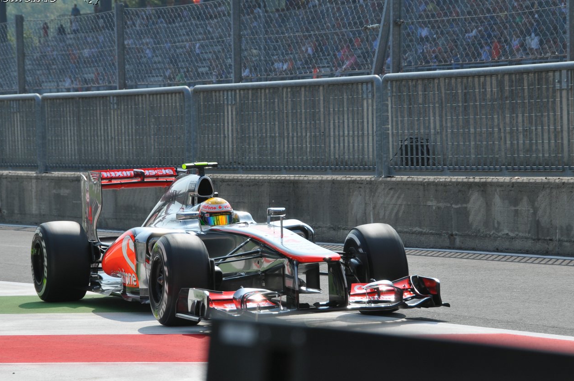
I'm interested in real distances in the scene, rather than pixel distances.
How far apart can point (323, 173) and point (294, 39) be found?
15.4 ft

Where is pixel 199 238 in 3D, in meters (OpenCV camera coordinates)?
(-0.63, 0.35, 13.51)

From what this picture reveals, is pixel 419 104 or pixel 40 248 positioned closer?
pixel 40 248

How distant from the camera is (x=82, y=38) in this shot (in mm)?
32948

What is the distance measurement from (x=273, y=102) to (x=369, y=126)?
7.36 ft

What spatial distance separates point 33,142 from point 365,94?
9.59 metres

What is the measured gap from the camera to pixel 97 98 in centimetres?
2952

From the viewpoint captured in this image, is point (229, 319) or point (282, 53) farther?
point (282, 53)

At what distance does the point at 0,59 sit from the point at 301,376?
33.0 metres

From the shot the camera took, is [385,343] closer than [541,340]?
Yes

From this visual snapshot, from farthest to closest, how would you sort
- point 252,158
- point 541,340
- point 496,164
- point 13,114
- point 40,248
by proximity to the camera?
point 13,114
point 252,158
point 496,164
point 40,248
point 541,340

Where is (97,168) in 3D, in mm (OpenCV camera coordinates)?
(-2974, -343, 29479)

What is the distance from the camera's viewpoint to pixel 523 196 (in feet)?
64.8

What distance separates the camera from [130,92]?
28.5m

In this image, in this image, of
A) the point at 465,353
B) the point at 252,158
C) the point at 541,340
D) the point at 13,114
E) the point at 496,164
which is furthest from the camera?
the point at 13,114

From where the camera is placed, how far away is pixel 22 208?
3055cm

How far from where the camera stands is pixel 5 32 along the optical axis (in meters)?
34.9

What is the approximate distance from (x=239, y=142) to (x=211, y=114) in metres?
0.95

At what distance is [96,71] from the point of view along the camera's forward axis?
108 ft

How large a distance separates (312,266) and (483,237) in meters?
8.06

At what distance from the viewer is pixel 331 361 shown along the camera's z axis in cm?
287

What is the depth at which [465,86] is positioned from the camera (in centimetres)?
2134

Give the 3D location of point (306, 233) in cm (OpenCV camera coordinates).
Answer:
(15, 34, 1465)
